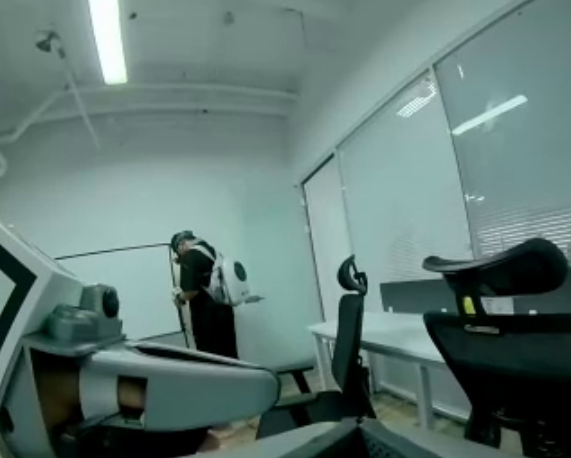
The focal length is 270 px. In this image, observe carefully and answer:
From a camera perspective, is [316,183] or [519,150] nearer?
[519,150]

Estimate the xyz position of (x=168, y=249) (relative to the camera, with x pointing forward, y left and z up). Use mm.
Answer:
(2797, 1191, -182)

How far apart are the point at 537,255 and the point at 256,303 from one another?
3.017 metres

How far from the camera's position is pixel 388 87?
1.961m

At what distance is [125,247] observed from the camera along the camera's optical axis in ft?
8.830

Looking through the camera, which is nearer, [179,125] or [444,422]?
[444,422]

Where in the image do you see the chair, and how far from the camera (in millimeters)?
[537, 363], 386 millimeters

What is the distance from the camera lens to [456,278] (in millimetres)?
521

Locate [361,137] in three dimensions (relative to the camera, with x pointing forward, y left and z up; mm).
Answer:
(2310, -625, 808)

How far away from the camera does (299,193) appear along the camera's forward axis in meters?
3.517

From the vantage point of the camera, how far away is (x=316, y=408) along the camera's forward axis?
1.149 meters

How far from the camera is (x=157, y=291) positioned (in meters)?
2.667

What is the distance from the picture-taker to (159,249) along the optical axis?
2.771 m

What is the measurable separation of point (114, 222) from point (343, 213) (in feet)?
8.173

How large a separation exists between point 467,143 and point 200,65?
2919 millimetres

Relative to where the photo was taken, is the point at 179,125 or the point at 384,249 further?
the point at 179,125

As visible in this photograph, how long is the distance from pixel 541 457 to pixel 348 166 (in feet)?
8.062

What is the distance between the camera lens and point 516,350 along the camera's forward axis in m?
0.428
